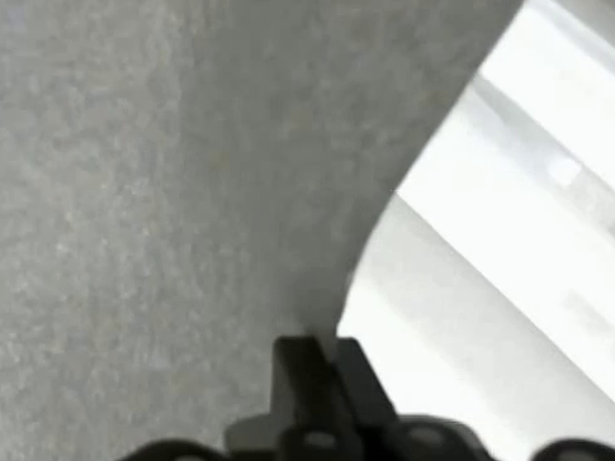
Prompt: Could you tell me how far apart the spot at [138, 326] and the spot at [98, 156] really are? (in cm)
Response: 3.5

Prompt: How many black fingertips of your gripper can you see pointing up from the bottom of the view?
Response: I can see two black fingertips.

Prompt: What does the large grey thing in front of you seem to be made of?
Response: Some kind of fabric or felt

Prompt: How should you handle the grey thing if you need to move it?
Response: Pinch it gently near its edge and lift slowly so that it doesn't snag or slip.

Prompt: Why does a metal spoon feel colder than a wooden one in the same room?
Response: Metal conducts heat away from the skin faster than wood does, so it feels colder at the same temperature.

